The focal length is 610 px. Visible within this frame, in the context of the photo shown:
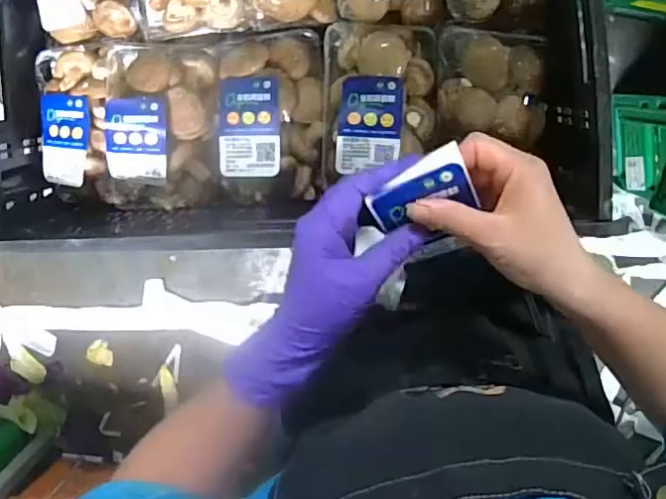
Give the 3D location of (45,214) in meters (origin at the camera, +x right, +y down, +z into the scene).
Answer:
(-0.302, -0.035, 0.595)

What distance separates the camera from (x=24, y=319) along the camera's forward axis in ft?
4.403

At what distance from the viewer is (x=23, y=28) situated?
0.560 metres

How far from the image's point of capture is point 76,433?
4.502 ft

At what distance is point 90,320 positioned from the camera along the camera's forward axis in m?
1.332

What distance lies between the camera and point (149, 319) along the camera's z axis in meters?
1.298

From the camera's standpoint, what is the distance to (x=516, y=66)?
52.6cm

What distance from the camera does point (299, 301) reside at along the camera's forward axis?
0.370m

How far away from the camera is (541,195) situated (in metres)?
0.340

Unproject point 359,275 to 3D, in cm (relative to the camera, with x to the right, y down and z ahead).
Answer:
(1.6, 1.5, 36.5)

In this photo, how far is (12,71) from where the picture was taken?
0.546 meters
